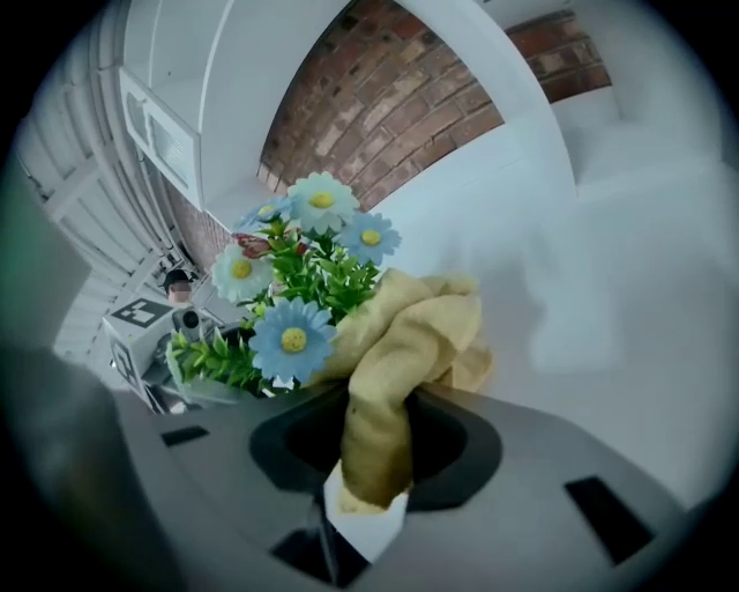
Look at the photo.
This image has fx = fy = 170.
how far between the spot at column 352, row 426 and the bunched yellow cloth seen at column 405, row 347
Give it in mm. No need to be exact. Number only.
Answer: 56
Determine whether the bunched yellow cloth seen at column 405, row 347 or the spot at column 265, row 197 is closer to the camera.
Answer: bunched yellow cloth seen at column 405, row 347
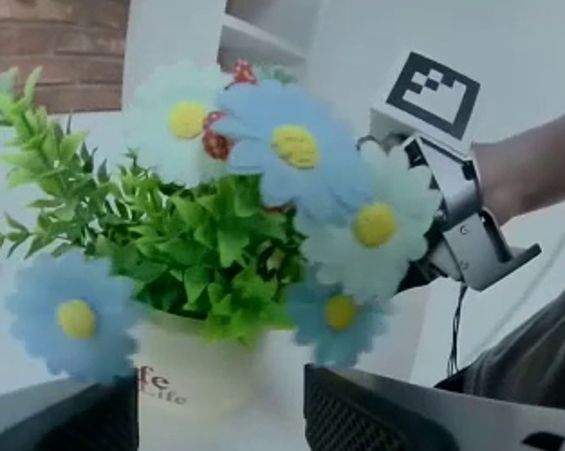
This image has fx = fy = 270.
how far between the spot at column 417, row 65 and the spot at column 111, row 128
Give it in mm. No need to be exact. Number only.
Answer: 523
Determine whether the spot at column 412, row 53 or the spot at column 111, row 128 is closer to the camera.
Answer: spot at column 412, row 53
